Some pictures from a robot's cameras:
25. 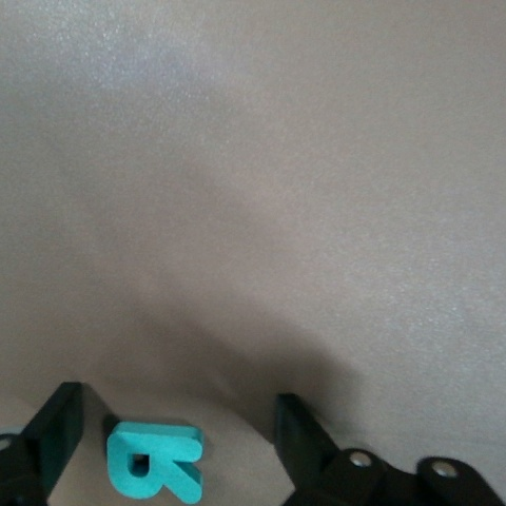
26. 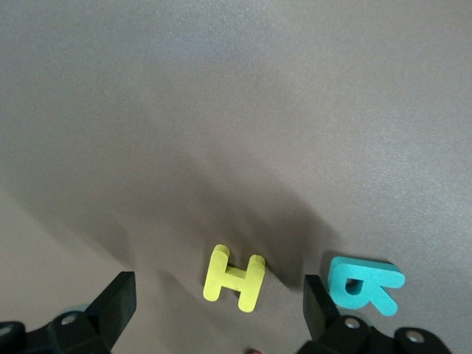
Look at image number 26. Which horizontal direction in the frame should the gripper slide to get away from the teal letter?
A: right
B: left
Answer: B: left
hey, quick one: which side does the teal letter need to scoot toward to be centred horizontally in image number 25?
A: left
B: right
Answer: B: right
